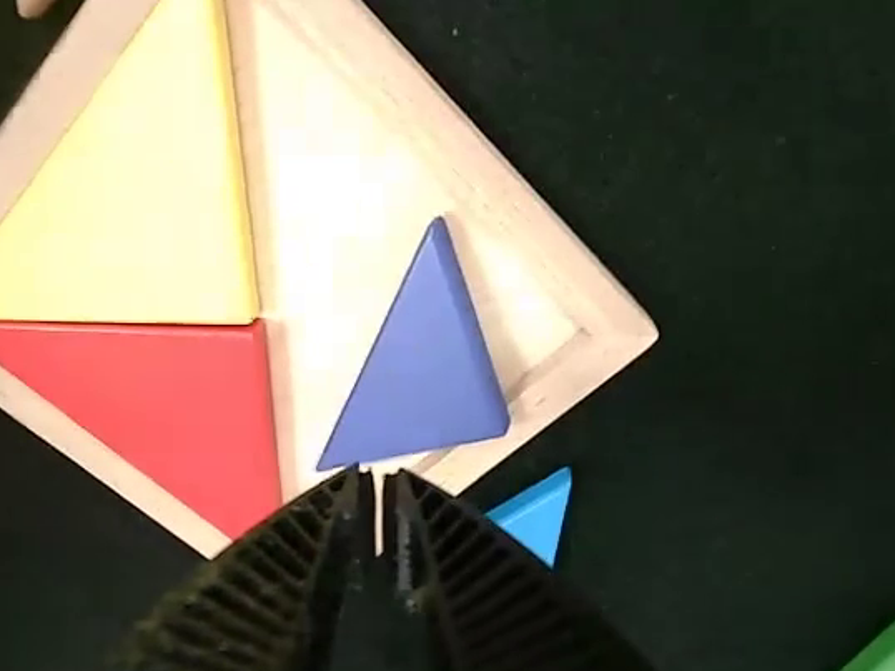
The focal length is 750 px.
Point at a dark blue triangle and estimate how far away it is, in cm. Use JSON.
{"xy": [425, 357], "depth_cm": 16.5}
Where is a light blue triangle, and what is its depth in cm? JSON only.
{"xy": [538, 515], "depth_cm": 18.2}
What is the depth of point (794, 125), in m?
0.14
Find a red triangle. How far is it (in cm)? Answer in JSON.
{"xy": [142, 402], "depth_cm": 17.5}
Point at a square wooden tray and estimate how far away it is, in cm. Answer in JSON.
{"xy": [343, 175], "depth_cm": 15.1}
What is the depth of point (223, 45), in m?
0.14
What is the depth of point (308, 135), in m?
0.15
